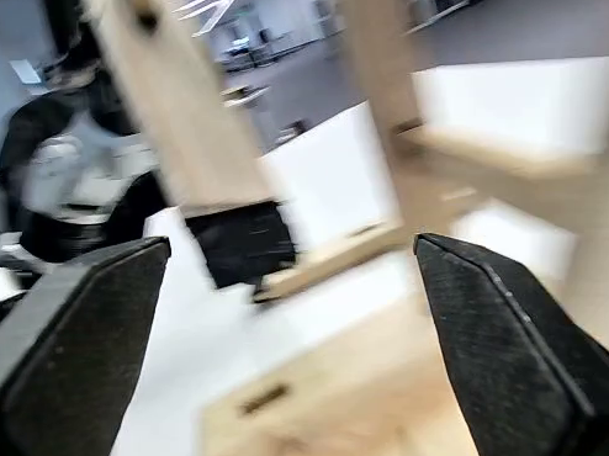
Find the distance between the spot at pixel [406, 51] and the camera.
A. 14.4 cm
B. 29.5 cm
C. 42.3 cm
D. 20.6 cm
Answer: D
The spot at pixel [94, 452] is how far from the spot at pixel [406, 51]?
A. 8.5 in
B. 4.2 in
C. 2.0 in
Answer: A
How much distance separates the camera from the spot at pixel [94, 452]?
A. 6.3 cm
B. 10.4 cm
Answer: A
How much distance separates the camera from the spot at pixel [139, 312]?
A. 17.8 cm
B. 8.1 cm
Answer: B
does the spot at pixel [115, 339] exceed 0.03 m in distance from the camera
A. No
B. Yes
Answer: B
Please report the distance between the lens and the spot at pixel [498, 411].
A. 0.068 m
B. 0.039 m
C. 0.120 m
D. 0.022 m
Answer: A
